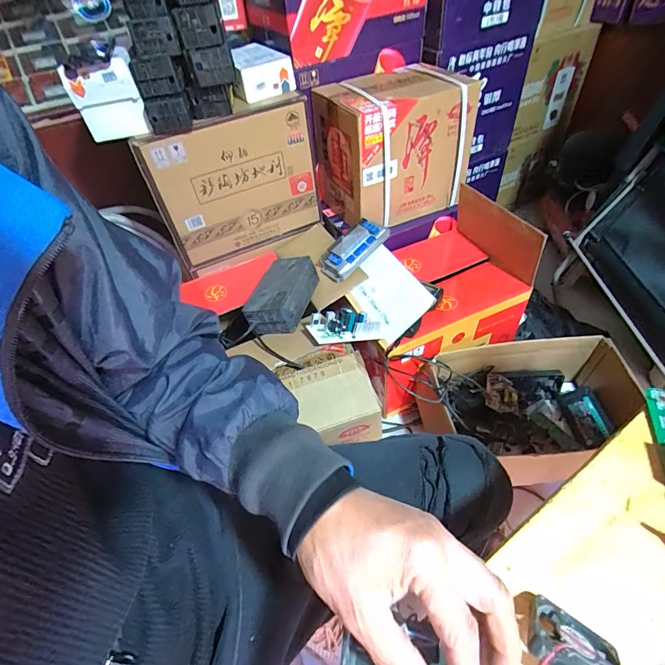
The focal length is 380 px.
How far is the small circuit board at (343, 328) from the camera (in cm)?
77.2
